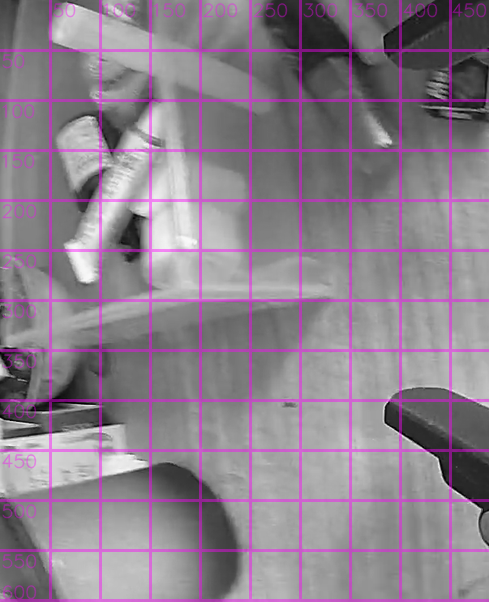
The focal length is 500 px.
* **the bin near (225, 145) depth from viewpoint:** 18 centimetres.
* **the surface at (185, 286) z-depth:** 15 centimetres.
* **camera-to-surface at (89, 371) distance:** 34 centimetres.
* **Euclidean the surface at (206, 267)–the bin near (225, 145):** 5 centimetres.
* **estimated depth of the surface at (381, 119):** 17 centimetres.
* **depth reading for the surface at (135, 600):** 19 centimetres.
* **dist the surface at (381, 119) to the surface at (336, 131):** 2 centimetres.
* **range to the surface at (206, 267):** 16 centimetres.
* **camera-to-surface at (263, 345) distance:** 23 centimetres.
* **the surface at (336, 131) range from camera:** 18 centimetres.
